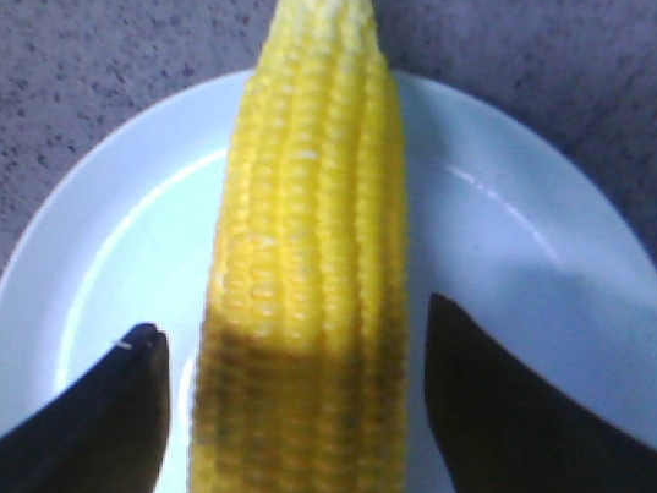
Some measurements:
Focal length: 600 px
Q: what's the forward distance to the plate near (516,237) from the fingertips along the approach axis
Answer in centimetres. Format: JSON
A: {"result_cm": 4.5}
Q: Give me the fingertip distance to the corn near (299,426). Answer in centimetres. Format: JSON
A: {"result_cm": 1.2}
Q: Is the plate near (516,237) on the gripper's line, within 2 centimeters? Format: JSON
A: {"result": false}
